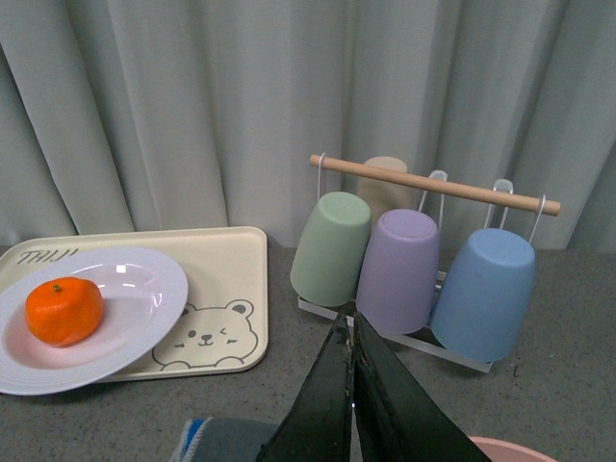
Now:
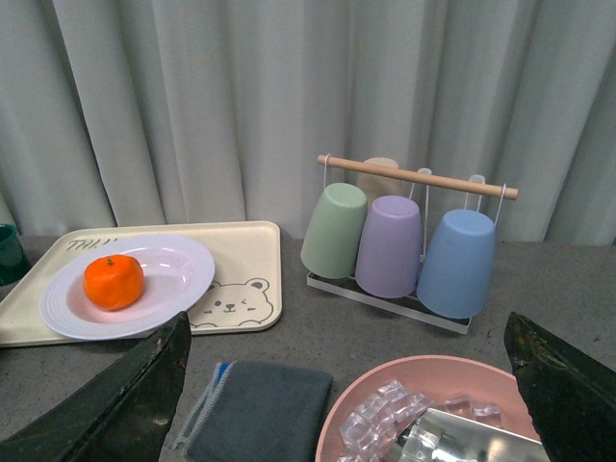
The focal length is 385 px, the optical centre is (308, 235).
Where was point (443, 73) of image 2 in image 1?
[459, 55]
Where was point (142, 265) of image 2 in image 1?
[101, 286]
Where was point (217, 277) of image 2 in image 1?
[191, 300]
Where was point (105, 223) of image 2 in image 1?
[63, 231]
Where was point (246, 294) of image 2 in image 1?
[226, 320]
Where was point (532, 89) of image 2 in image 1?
[564, 73]
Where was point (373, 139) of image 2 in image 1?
[376, 133]
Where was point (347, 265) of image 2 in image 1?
[347, 291]
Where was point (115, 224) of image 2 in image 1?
[76, 232]
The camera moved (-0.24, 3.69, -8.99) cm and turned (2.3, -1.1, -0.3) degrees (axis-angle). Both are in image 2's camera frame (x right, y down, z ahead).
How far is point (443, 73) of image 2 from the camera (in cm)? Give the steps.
Same point in image 1: (459, 55)
Lens distortion: small
With the camera's turn undone = (459, 55) rotated by (-2.3, 1.1, 0.3) degrees = (466, 73)
Parallax in x = 466 - 443 = 23 px
Pixels from centre = 466 - 308 = 158 px
Depth = (focal length * move right - pixels from centre * move ahead) / parallax = (385 * (-0.24) - 158 * (-8.99)) / 23 = (-92.4 - (-1420.42)) / 23 = 1328.02 / 23 = 57.7 cm
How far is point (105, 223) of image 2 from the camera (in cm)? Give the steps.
Same point in image 1: (63, 231)
Lens distortion: small
With the camera's turn undone = (63, 231) rotated by (-2.3, 1.1, 0.3) degrees = (73, 245)
Parallax in x = 73 - 105 = -32 px
Pixels from centre = 73 - 308 = -235 px
Depth = (focal length * move right - pixels from centre * move ahead) / parallax = (385 * (-0.24) - (-235) * (-8.99)) / (-32) = (-92.4 - 2112.65) / (-32) = -2205.05 / (-32) = 68.9 cm
